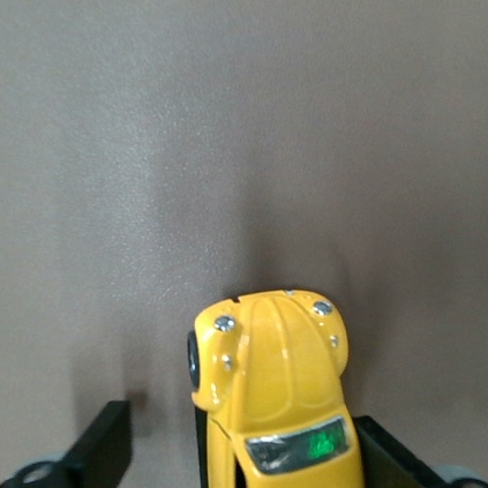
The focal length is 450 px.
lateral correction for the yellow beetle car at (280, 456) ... 1.3 cm right
